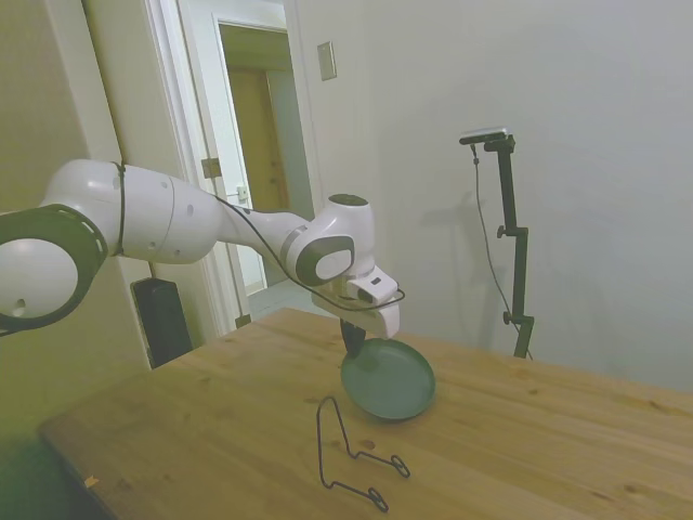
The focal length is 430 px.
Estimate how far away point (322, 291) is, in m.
0.854
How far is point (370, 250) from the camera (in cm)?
74.5
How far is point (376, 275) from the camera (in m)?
0.771
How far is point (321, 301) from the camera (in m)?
0.867
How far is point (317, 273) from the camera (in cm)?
66.8
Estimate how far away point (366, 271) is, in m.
0.752
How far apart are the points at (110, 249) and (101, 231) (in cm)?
3.0
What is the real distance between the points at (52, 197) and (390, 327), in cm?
53.3
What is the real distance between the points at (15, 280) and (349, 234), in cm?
45.0
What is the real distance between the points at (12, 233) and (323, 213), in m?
0.422
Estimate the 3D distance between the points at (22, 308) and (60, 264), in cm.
4.4
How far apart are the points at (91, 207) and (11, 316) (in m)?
0.131
